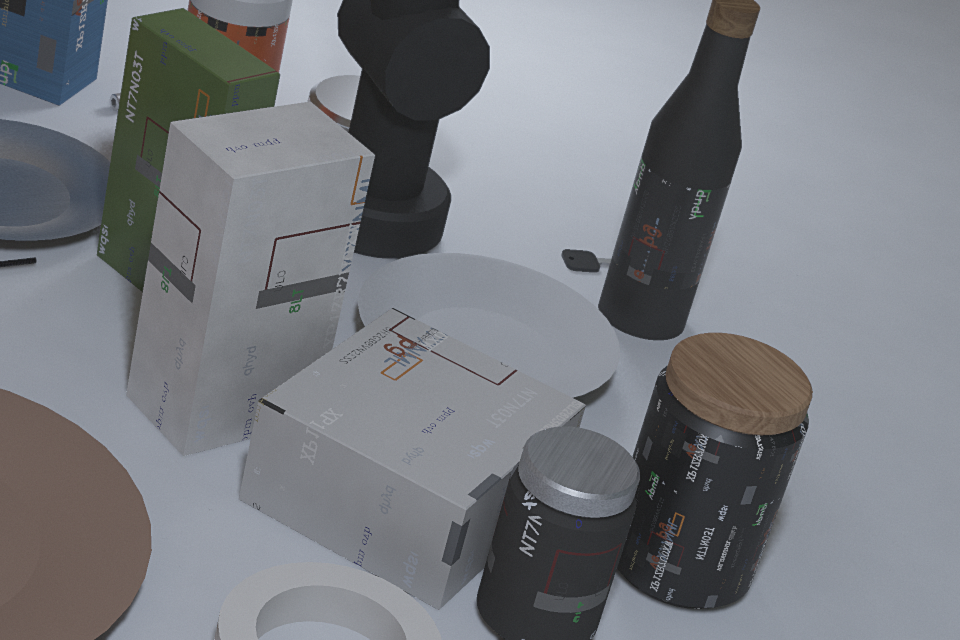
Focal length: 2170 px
How far apart are the point at (169, 280) and the key near (583, 260) in real space, point to point, in centimeters? A rough figure will do.
=> approximately 39 cm
Can you measure the point at (571, 574) to the box near (399, 452), in centimeters? A rough figure will do.
=> approximately 11 cm
The point at (73, 77) is further than the box near (399, 452) by how much, in centimeters? A rough figure will do.
=> approximately 39 cm
How far off is the key near (583, 260) from whoever took this picture, in centimeters? A rough figure will do.
=> approximately 149 cm
please estimate depth for the jar near (559, 536)
[centimeters] A rough figure will do.
=> approximately 109 cm
How much distance separates the camera from the point at (674, 530), in centimeters? A rough figure will do.
=> approximately 116 cm
How far apart are the jar near (559, 536) and the point at (674, 530) in real space, point to point, in centimeters? A rough figure will do.
=> approximately 10 cm
